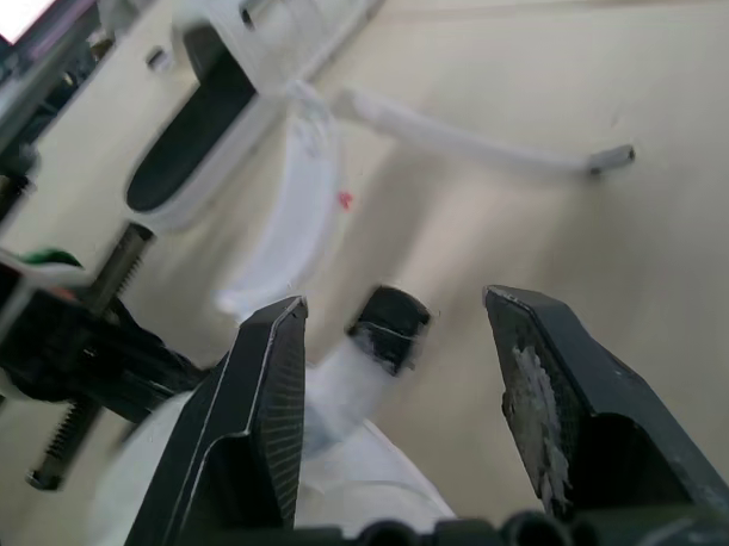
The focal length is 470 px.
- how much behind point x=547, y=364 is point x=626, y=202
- 9.3 cm
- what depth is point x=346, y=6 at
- 32.7 cm
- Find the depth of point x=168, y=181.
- 31.8 cm
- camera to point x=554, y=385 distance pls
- 6.8 cm
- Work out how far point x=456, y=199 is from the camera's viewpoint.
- 20.3 cm
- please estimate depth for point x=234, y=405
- 6.5 cm
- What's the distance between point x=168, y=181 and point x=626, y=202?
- 27.7 cm
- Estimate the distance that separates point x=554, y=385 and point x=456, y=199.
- 14.4 cm
